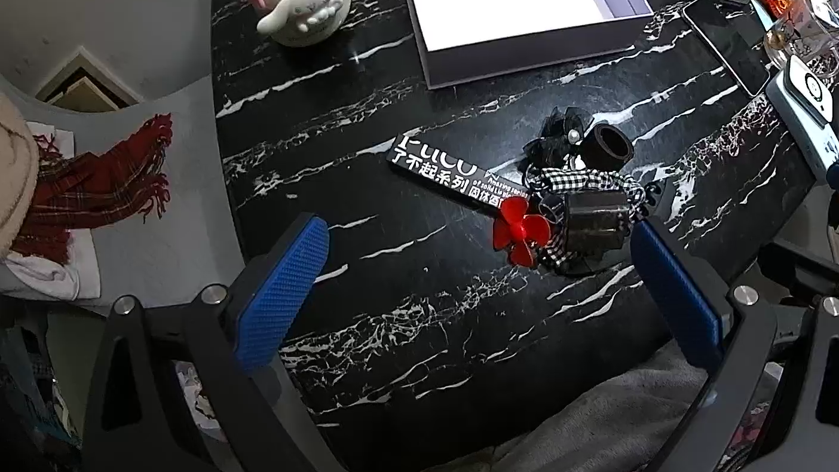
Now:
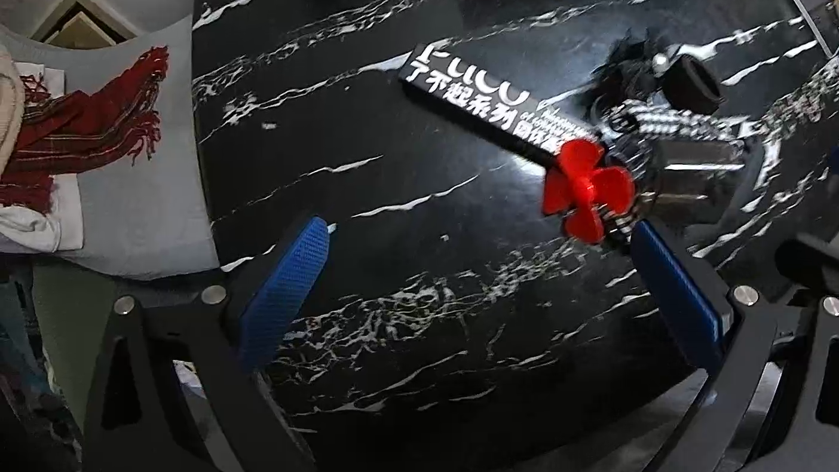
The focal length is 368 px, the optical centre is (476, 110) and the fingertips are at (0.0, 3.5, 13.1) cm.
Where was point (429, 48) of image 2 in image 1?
[406, 136]
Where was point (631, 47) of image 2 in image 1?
[555, 123]
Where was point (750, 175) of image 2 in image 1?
[660, 210]
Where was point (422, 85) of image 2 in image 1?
[403, 164]
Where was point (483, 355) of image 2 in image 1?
[460, 353]
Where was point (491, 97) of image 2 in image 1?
[451, 171]
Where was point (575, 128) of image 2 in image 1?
[511, 189]
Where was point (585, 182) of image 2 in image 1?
[519, 226]
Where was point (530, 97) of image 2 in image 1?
[479, 169]
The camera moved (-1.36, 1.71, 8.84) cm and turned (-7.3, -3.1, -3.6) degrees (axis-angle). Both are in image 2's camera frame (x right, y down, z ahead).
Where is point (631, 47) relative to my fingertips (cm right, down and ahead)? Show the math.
Same point in image 1: (555, 123)
Lens distortion: too large to triangulate
Depth by eye ≈ 22.3 cm
Right of the camera ≈ 10.2 cm
Down from the camera ≈ -4.1 cm
Offset = (right, down, depth) - fingertips = (10.2, -4.1, 22.3) - (0.0, 3.5, 13.1) = (10.2, -7.6, 9.2) cm
If I closed now, would that point be between the fingertips? no
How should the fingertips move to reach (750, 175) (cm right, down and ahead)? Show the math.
Same point in image 1: (660, 210)
Lens distortion: too large to triangulate
Depth by eye ≈ 19.4 cm
Right of the camera ≈ 18.5 cm
Down from the camera ≈ 4.4 cm
Offset = (right, down, depth) - fingertips = (18.5, 4.4, 19.4) - (0.0, 3.5, 13.1) = (18.5, 0.9, 6.3) cm
If I closed now, would that point be between the fingertips? no
